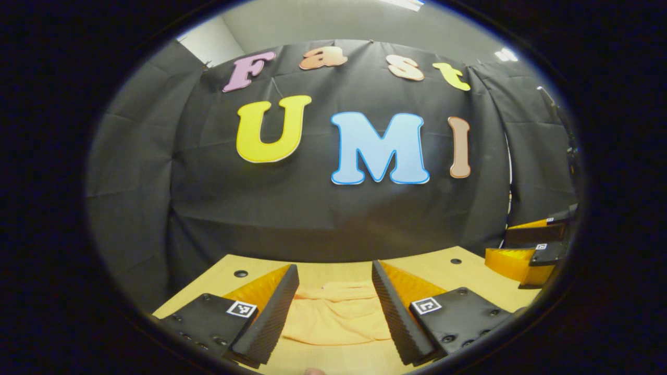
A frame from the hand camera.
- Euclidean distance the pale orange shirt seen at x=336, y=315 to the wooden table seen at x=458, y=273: 486 mm
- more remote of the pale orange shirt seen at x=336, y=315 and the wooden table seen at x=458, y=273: the wooden table
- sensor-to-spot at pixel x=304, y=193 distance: 637 mm
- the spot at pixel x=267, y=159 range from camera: 656 mm
